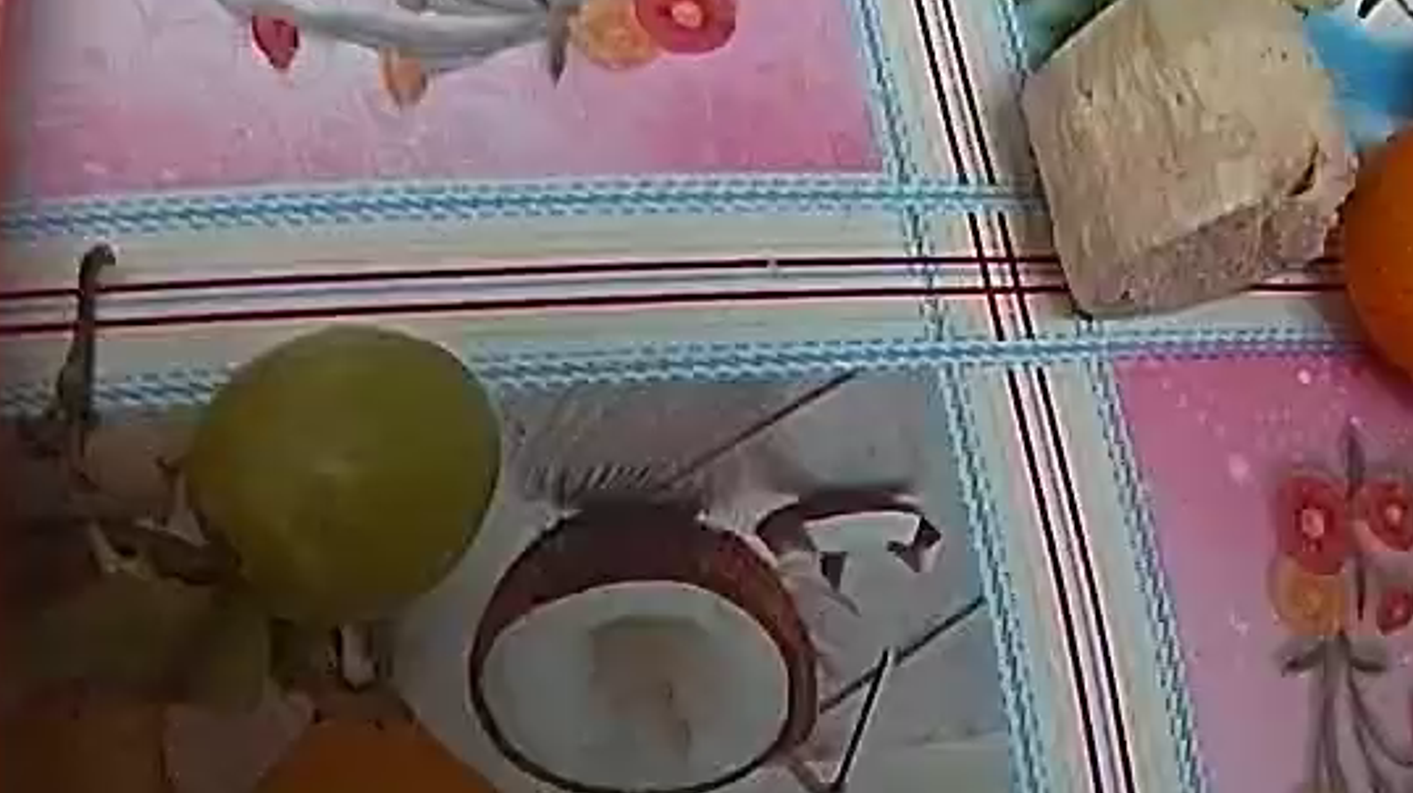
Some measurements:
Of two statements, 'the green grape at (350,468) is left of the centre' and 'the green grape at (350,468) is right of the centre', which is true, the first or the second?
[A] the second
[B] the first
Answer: [B]
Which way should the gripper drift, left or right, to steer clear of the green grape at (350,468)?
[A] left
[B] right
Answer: [B]
